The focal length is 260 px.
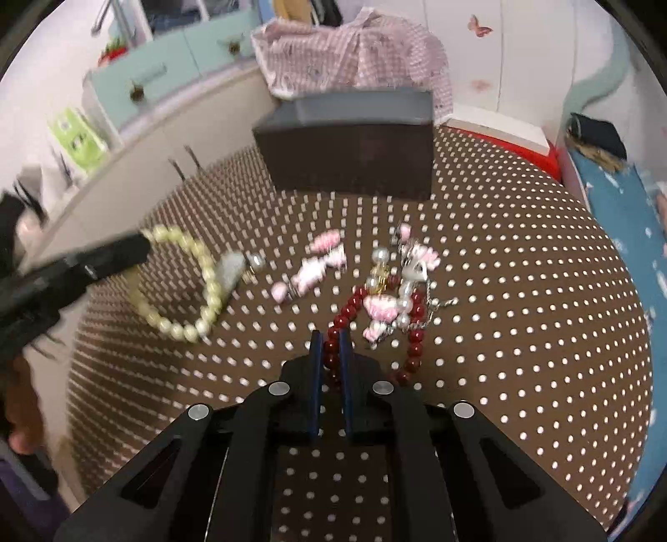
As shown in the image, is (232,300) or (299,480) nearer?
(299,480)

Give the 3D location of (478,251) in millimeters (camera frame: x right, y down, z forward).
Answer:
(103, -19, 154)

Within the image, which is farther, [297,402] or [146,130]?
[146,130]

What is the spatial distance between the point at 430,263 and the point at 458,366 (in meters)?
0.065

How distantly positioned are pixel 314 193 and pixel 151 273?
176 millimetres

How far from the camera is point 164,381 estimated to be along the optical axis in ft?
0.467

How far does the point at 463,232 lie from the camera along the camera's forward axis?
0.537 feet

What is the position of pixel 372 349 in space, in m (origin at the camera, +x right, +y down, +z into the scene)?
(0.023, 0.038, 0.133)

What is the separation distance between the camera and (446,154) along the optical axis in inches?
8.78

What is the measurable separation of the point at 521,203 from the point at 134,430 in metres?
0.354

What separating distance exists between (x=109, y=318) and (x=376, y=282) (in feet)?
0.842

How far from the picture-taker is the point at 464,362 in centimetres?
11.6

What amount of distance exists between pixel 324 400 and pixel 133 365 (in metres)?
0.158

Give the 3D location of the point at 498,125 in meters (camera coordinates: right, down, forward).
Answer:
(0.801, -0.719, 0.860)

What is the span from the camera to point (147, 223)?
0.888 ft

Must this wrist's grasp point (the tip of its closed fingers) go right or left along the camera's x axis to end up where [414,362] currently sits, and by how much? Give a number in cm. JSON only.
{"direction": "right", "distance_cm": 4.3}

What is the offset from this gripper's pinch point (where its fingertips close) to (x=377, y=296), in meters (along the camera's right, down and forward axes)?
(0.027, -0.026, 0.018)

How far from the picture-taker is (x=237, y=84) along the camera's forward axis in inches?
27.86

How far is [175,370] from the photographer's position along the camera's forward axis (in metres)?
0.146

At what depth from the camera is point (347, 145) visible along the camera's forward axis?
170mm

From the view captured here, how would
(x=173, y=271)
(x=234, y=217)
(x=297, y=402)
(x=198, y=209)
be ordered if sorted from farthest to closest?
(x=198, y=209), (x=234, y=217), (x=173, y=271), (x=297, y=402)

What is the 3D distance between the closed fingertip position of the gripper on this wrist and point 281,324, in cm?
3.8

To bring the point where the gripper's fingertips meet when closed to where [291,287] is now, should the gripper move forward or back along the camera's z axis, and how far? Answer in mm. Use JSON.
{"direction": "forward", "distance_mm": 28}

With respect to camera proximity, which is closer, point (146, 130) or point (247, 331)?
point (247, 331)

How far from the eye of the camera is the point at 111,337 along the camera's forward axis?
0.573 ft

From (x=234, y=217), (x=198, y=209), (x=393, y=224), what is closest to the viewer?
(x=393, y=224)

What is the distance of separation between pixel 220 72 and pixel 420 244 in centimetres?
107.7
